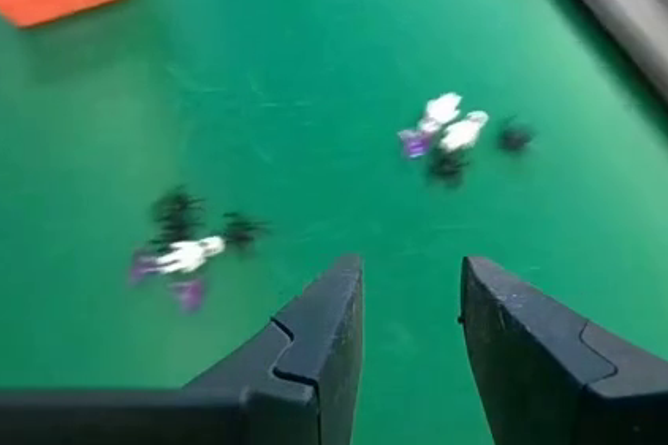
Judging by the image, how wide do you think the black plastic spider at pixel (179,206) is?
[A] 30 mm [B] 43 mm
[A]

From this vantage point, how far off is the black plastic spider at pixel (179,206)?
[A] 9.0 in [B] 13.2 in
[B]

